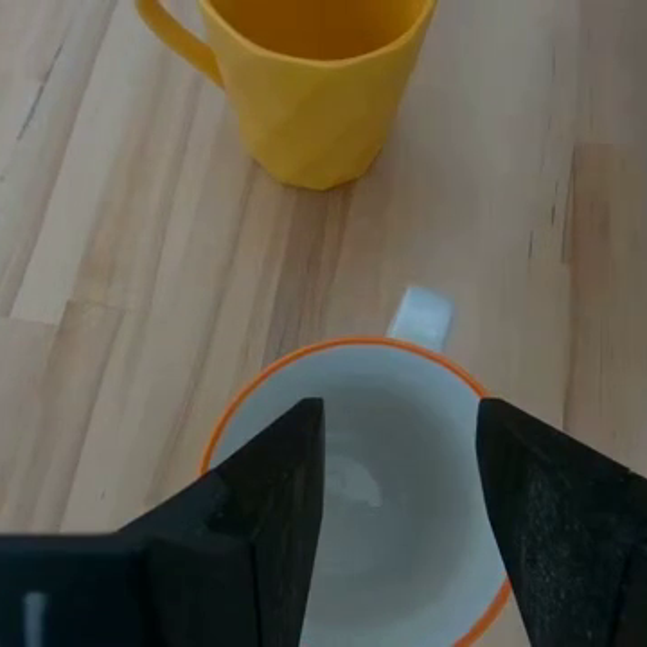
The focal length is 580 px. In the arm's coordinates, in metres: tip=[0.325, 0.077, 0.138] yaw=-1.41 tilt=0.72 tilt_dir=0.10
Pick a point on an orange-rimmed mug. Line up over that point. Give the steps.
Orange-rimmed mug: pixel (408, 584)
Spot straight below the gripper: (366, 501)
Gap right in the picture ≈ 0.006 m
Gap up in the picture ≈ -0.029 m
Picture right, in the arm's axes = (cos(yaw), sin(yaw)) = (cos(-1.41), sin(-1.41)) = (0.160, -0.987)
Picture up, in the arm's axes = (-sin(yaw), cos(yaw)) = (0.987, 0.160)
Move = gap right × picture right + gap up × picture up = 0.006 × (0.160, -0.987) + (-0.029) × (0.987, 0.160) = (-0.028, -0.011) m
Goal = tip + move = (0.325, 0.077) + (-0.028, -0.011) = (0.297, 0.066) m
Distance to move = √((-0.028)² + (-0.011)²) = 0.030 m
Lined up before the move (within 0.02 m)? 0.030 ≥ 0.02, so no
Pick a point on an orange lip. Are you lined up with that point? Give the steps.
Orange lip: pixel (399, 344)
Spot straight below the gripper: (366, 501)
Gap right in the picture ≈ 0.003 m
Gap up in the picture ≈ 0.032 m
Picture right, in the arm's axes = (cos(yaw), sin(yaw)) = (cos(-1.41), sin(-1.41)) = (0.160, -0.987)
Picture up, in the arm's axes = (-sin(yaw), cos(yaw)) = (0.987, 0.160)
Move = gap right × picture right + gap up × picture up = 0.003 × (0.160, -0.987) + 0.032 × (0.987, 0.160) = (0.032, 0.002) m
Goal = tip + move = (0.325, 0.077) + (0.032, 0.002) = (0.357, 0.079) m
Distance to move = √(0.032² + 0.002²) = 0.032 m
Lined up (within 0.02 m)? 0.032 ≥ 0.02, so no
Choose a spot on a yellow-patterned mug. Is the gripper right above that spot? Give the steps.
Yellow-patterned mug: pixel (292, 83)
Spot straight below the gripper: (366, 501)
Gap right in the picture ≈ -0.031 m
Gap up in the picture ≈ 0.134 m
Picture right, in the arm's axes = (cos(yaw), sin(yaw)) = (cos(-1.41), sin(-1.41)) = (0.160, -0.987)
Picture up, in the arm's axes = (-sin(yaw), cos(yaw)) = (0.987, 0.160)
Move = gap right × picture right + gap up × picture up = -0.031 × (0.160, -0.987) + 0.134 × (0.987, 0.160) = (0.127, 0.052) m
Goal = tip + move = (0.325, 0.077) + (0.127, 0.052) = (0.452, 0.129) m
Distance to move = √(0.127² + 0.052²) = 0.137 m
Lined up (within 0.02 m)? 0.137 ≥ 0.02, so no
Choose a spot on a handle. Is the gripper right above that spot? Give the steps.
Handle: pixel (187, 47)
Spot straight below the gripper: (366, 501)
Gap right in the picture ≈ -0.077 m
Gap up in the picture ≈ 0.171 m
Picture right, in the arm's axes = (cos(yaw), sin(yaw)) = (cos(-1.41), sin(-1.41)) = (0.160, -0.987)
Picture up, in the arm's axes = (-sin(yaw), cos(yaw)) = (0.987, 0.160)
Move = gap right × picture right + gap up × picture up = -0.077 × (0.160, -0.987) + 0.171 × (0.987, 0.160) = (0.156, 0.103) m
Goal = tip + move = (0.325, 0.077) + (0.156, 0.103) = (0.481, 0.180) m
Distance to move = √(0.156² + 0.103²) = 0.187 m
Lined up (within 0.02 m)? 0.187 ≥ 0.02, so no
